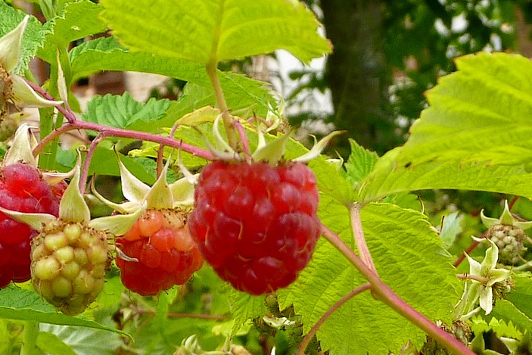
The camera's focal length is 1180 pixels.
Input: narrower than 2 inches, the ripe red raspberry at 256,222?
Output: yes
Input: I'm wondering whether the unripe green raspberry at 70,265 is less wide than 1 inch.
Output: yes
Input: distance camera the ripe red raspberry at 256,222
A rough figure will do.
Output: I'd estimate 7 inches.
